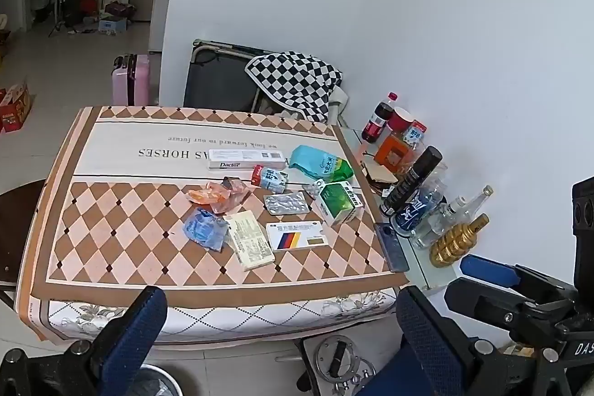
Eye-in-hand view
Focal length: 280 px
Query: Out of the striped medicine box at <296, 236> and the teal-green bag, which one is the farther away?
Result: The teal-green bag.
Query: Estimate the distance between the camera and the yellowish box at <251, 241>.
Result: Approximately 59.8 cm.
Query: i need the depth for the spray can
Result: Approximately 69.6 cm.
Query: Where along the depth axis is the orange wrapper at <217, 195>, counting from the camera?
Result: Approximately 60.0 cm.
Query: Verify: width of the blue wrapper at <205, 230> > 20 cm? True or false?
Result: False.
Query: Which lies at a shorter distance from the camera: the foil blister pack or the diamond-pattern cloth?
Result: The diamond-pattern cloth.
